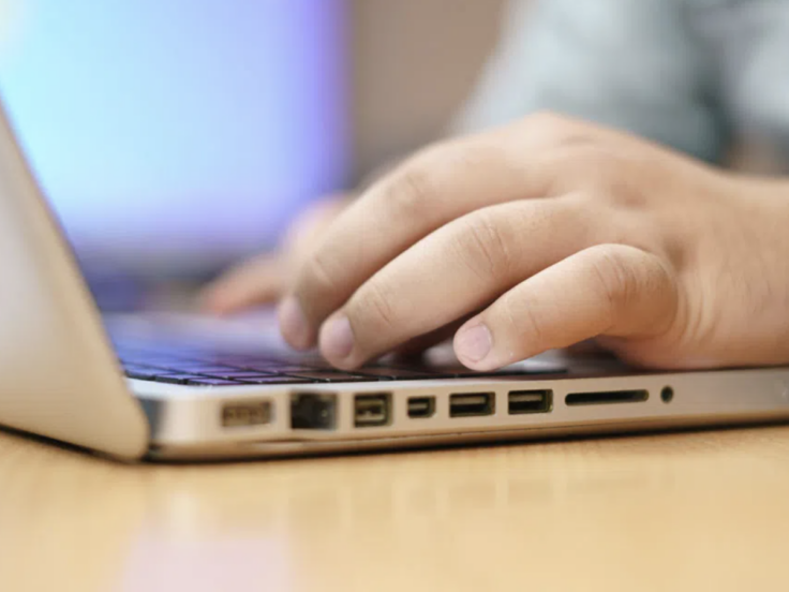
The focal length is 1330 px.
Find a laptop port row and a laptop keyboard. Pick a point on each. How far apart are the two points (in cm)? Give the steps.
Laptop port row: pixel (428, 407), depth: about 35.7 cm
Laptop keyboard: pixel (273, 368), depth: about 39.5 cm
Gap in the image plane: about 4.6 cm
Depth gap = 39.5 - 35.7 = 3.8 cm
Straight-line distance = sqrt(gap in the image plane^2 + depth gap^2) = sqrt(4.6^2 + 3.8^2) = 6.0 cm
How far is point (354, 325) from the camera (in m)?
0.397
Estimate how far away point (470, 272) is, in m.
0.391
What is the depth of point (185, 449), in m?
0.337
